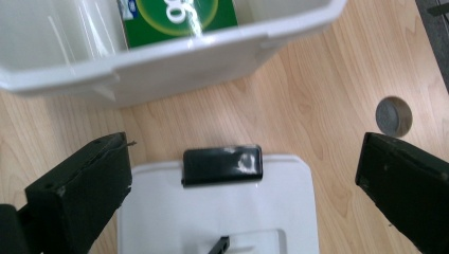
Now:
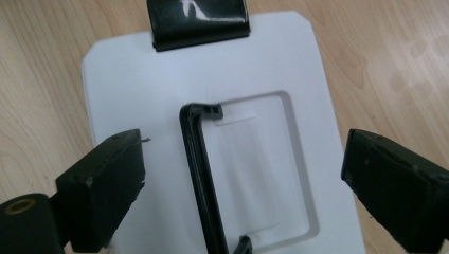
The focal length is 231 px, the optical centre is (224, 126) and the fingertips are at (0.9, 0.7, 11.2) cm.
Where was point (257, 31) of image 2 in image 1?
[268, 177]
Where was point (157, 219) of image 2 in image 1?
out of view
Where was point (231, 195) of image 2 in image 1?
out of view
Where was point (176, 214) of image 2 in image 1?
out of view
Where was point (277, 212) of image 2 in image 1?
out of view
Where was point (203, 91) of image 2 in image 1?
[216, 224]
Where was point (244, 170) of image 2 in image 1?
out of view
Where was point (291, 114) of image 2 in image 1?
[284, 249]
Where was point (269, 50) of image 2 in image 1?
[275, 194]
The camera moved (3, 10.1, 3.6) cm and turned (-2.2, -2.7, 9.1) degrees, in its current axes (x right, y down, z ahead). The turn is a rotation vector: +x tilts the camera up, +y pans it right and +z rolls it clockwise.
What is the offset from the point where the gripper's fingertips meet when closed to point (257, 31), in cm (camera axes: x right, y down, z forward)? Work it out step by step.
Same point in image 1: (268, 177)
Lens distortion: small
With the camera's turn undone = (268, 177) rotated by (2.2, 2.7, -9.1) degrees = (286, 160)
Disparity in y = 160 − 31 = 129 px
Pixels from centre = 160 − 126 = 34 px
Depth = (focal length × move down − pixels from centre × move ahead) / disparity = (231 × 10.1 − 34 × 3.6) / 129 = (2333.1 − 122.4) / 129 = 2210.7 / 129 = 17.1 cm
Right of the camera = (x − centre x) × depth / focal length = (257 − 224) × 17.1 / 231 = 2.4 cm
Down from the camera = (y − centre y) × depth / focal length = (31 − 126) × 17.1 / 231 = -7.0 cm
Offset = (right, down, depth) − fingertips = (2.4, -7.0, 17.1) − (0.9, 0.7, 11.2) = (1.5, -7.7, 5.9) cm
Between the fingers? no
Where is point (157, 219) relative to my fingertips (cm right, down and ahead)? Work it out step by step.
Same point in image 1: out of view, so can't triangulate
Depth by eye ≈ 15.6 cm
Right of the camera = (x − centre x) × depth / focal length = (157 − 224) × 15.6 / 231 = -4.5 cm
Down from the camera = (y − centre y) × depth / focal length = (219 − 126) × 15.6 / 231 = 6.3 cm
Offset = (right, down, depth) − fingertips = (-4.5, 6.3, 15.6) − (0.9, 0.7, 11.2) = (-5.4, 5.6, 4.4) cm
Between the fingers? no
